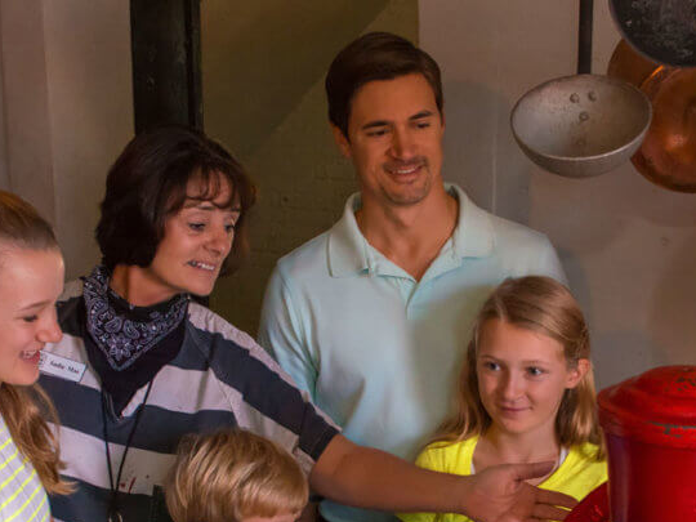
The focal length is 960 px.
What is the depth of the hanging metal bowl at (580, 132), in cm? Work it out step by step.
Edges: (510, 125), (649, 125)
True span ≈ 25.0 cm
Span in the image = 649 − 510 = 139 px
Distance from the camera = focal length × true span ÷ span in the image = 960 × 25.0 ÷ 139 = 172.7 cm
